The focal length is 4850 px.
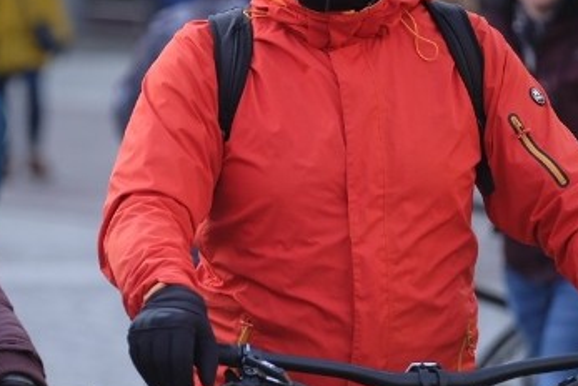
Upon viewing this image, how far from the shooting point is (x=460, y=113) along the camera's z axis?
7.56 meters

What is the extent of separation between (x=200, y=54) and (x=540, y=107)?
1.97 feet

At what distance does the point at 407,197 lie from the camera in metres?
7.39

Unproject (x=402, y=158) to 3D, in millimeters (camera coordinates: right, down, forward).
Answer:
(172, -52, 7387)

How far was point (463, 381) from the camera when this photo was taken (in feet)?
23.1

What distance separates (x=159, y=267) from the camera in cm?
687

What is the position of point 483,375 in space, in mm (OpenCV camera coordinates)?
(282, 264, 7030)

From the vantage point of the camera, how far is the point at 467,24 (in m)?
7.72

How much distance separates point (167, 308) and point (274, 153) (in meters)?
0.86

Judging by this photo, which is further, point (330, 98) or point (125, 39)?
point (125, 39)

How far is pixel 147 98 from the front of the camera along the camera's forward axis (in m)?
7.44

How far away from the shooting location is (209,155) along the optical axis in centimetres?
736

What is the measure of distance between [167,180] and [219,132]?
0.70 ft

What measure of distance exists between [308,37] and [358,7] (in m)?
0.09

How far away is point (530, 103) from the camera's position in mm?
7677

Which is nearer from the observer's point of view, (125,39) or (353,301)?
(353,301)

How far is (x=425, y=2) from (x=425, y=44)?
15cm

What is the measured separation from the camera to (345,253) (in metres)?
7.34

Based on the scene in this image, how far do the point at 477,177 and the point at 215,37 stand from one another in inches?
22.8

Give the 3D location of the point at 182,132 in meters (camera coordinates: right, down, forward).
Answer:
(-0.16, -0.09, 7.28)
